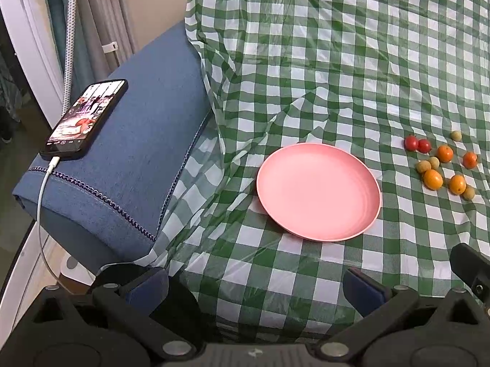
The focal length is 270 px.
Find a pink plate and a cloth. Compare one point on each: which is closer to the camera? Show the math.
Pink plate: pixel (315, 189), depth ≈ 42.9 cm
Cloth: pixel (357, 59), depth ≈ 56.6 cm
Compare the depths: 42.9 < 56.6
Closer to the camera: pink plate
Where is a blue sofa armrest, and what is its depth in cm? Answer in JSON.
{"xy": [104, 200], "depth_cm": 25.8}
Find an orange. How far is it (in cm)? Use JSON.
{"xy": [431, 178], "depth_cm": 42.4}
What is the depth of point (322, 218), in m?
0.398
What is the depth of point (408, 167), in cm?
46.7
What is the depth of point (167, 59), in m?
0.417
